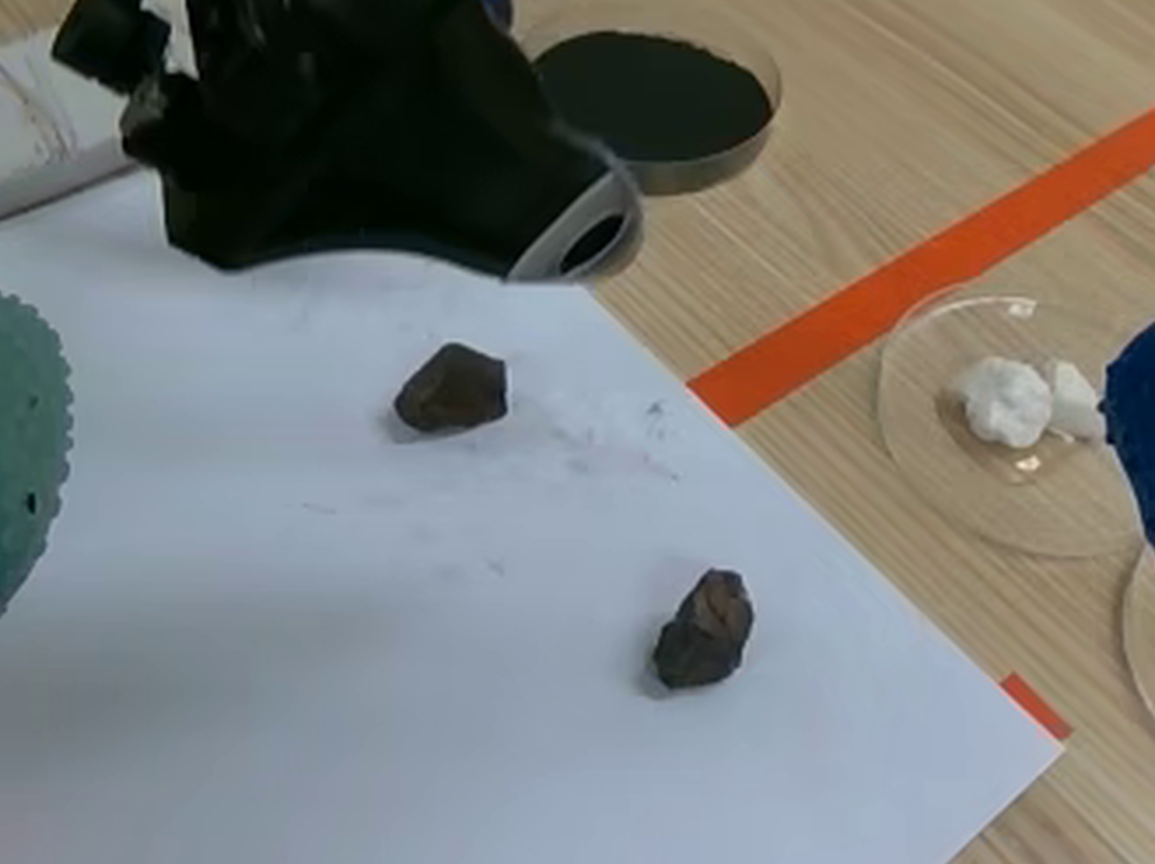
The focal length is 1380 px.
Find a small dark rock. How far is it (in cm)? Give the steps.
Location: (705, 645)
Edge pixels: (668, 689), (744, 588)
Span in the image = √((744 − 668)² + (689 − 588)²) = 126 px
Physical span ≈ 2.9 cm
Depth = focal length × physical span ÷ span in the image = 1380 × 2.9 ÷ 126 = 31.8 cm
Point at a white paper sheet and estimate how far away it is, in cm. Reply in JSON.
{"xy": [316, 841], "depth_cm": 28.9}
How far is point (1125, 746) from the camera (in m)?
0.325
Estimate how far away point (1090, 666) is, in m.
0.339
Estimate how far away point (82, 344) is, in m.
0.369
